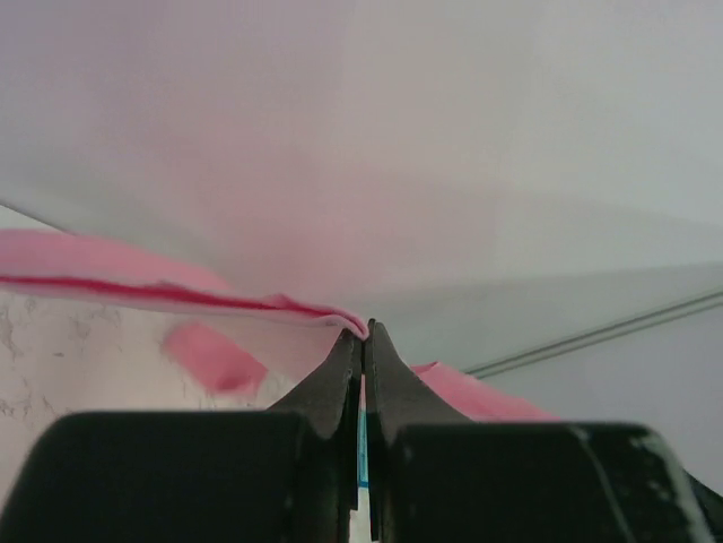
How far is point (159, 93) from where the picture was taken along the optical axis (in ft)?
1.469

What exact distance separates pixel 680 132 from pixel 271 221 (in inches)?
20.79

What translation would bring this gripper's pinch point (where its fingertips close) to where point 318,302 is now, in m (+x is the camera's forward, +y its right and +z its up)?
(0.671, -0.091, -0.035)

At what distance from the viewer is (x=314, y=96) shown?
0.460 metres

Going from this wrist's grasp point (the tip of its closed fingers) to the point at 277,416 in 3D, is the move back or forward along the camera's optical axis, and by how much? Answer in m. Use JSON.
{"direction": "back", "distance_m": 0.114}

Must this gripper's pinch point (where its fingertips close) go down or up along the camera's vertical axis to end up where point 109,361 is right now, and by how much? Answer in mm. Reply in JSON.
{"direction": "down", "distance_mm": 100}

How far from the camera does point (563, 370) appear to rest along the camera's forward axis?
100.9 cm

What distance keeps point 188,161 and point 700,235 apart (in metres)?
0.777

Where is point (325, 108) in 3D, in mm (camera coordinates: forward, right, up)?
(473, -45, 177)

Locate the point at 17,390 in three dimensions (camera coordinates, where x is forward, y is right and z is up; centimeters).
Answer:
(50.0, -40.1, -13.4)

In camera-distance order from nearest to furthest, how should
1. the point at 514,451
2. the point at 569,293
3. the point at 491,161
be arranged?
the point at 514,451
the point at 491,161
the point at 569,293

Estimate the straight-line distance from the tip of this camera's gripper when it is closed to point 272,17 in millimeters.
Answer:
355

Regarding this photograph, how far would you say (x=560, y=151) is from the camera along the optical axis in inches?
21.27

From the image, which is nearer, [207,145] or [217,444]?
[217,444]

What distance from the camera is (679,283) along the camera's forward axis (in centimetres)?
83.1

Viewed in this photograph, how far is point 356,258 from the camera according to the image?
0.709m

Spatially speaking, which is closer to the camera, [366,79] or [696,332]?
[366,79]

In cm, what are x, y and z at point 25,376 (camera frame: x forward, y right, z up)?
(51.1, -40.0, -12.0)

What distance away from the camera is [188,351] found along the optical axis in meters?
0.683

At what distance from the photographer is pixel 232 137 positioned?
1.638 ft

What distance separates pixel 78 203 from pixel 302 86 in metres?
0.349

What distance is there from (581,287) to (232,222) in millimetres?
631

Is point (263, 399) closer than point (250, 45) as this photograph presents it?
No

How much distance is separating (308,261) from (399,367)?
61.9 centimetres

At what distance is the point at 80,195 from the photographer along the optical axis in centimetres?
56.2

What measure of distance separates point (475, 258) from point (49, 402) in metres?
0.617

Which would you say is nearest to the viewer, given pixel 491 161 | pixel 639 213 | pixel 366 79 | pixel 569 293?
pixel 366 79
